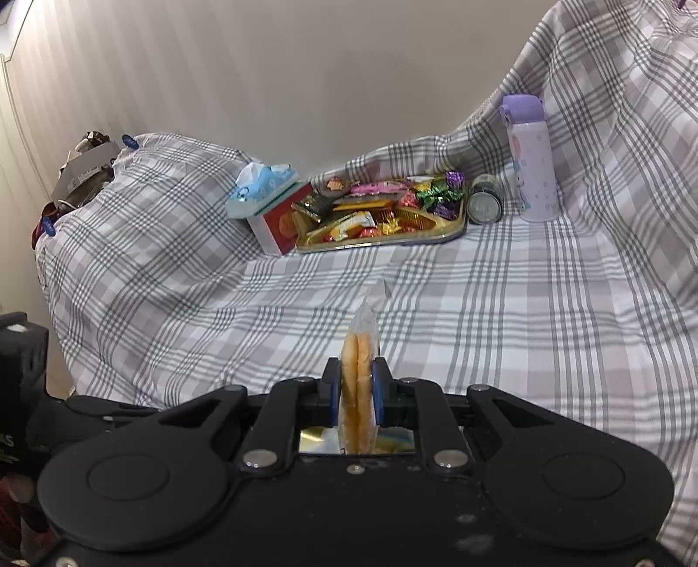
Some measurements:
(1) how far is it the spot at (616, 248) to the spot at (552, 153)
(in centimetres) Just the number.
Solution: 19.2
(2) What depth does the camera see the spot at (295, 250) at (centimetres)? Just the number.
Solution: 62.1
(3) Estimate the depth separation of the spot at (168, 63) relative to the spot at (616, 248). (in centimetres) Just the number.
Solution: 28.2
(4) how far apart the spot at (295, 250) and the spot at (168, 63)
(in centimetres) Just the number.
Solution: 62.1
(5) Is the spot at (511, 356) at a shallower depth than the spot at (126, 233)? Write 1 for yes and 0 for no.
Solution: 1
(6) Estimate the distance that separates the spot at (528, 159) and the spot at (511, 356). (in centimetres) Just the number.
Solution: 29.0
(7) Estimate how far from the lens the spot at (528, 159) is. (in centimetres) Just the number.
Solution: 39.3
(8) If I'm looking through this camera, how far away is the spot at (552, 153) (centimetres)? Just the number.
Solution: 40.6
